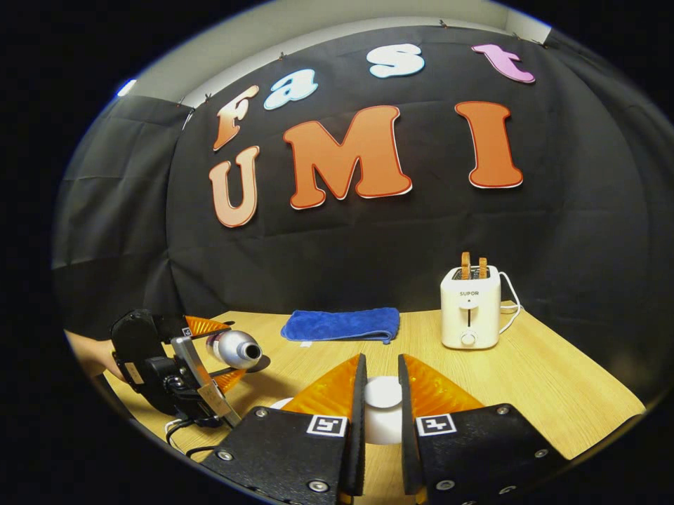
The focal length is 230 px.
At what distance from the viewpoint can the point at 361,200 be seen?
599mm

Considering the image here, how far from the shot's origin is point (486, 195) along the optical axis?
462 millimetres

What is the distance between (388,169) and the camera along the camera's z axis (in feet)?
1.796

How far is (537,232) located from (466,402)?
0.603 m

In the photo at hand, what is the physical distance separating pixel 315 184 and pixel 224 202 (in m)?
0.431

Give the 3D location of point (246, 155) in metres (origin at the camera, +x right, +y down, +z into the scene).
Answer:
(-0.359, -0.411, 0.724)

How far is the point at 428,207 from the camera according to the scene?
1.753 feet

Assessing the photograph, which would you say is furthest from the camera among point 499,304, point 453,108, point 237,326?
point 237,326

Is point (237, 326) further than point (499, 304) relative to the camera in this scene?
Yes

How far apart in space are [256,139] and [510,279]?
3.276 ft

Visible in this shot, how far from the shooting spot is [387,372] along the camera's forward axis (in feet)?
1.199

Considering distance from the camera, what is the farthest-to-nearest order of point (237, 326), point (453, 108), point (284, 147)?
1. point (237, 326)
2. point (284, 147)
3. point (453, 108)

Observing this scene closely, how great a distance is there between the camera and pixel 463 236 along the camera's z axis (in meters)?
0.515

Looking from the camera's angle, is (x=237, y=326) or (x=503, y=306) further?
(x=237, y=326)

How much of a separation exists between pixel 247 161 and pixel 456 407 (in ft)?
2.946

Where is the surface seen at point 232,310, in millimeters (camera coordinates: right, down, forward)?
(-486, 287, 908)

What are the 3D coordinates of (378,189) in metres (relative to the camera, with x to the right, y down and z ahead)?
(0.107, -0.195, 0.571)

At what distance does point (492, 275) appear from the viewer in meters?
0.365

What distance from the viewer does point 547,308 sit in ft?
1.394

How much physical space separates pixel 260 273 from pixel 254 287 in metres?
0.079

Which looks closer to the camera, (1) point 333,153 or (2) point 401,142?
(2) point 401,142

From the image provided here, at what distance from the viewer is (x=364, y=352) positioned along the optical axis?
467 millimetres

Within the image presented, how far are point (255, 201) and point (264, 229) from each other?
0.384 feet
